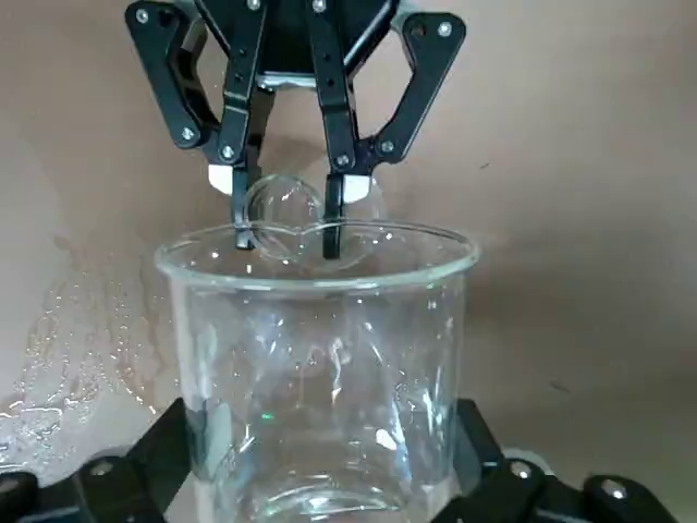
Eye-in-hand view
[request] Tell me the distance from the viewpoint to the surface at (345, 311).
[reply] 0.22 m, roughly.
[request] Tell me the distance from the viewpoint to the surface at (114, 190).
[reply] 0.34 m, roughly.
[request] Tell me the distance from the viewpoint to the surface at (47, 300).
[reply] 0.34 m, roughly.
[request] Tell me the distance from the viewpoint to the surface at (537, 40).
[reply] 0.36 m, roughly.
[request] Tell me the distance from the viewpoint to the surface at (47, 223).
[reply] 0.33 m, roughly.
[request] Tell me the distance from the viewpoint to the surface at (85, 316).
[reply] 0.34 m, roughly.
